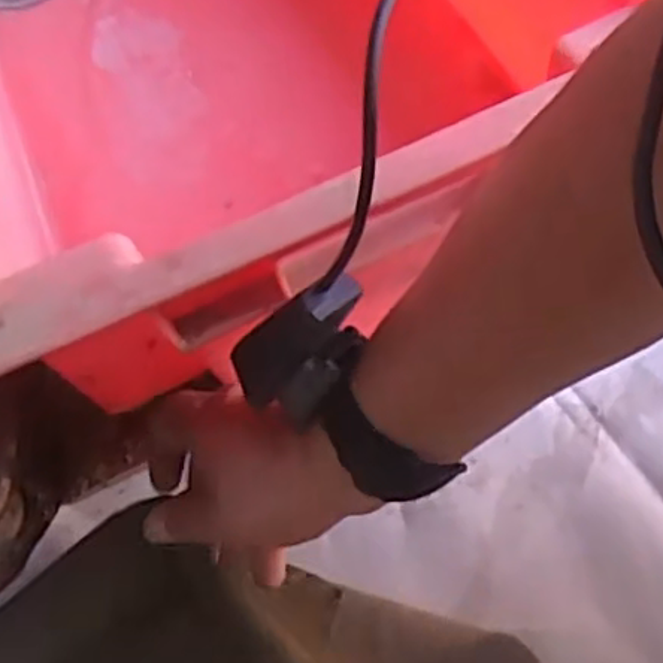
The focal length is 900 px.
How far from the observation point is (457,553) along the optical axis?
1.638 ft

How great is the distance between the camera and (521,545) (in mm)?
500

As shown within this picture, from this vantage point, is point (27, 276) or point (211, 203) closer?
point (27, 276)

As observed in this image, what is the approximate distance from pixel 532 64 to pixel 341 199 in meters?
0.27

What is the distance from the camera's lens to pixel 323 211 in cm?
35.7

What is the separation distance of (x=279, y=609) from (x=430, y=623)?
7.6 centimetres

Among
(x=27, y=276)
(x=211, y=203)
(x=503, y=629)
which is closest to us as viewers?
(x=27, y=276)

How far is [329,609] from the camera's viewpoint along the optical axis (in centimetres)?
47.5

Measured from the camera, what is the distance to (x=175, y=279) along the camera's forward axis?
1.158 ft

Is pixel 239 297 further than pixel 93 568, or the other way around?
pixel 93 568

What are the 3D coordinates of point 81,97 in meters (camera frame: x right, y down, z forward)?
(-0.184, -0.174, 0.664)

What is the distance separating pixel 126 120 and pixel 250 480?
35.0 cm

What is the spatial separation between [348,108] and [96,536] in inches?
12.22

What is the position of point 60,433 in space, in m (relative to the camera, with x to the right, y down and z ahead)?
(-0.166, 0.060, 0.584)

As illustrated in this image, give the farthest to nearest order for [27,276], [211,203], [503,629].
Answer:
[211,203] > [503,629] > [27,276]

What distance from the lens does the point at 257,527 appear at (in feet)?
1.32

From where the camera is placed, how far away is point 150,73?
663 millimetres

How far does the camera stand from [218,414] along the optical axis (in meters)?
0.43

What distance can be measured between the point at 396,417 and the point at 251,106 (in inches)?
13.17

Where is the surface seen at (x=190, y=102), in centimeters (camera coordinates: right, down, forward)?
(-10.1, -16.6, 64.0)

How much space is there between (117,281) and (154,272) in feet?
0.05

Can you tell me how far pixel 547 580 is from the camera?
488mm
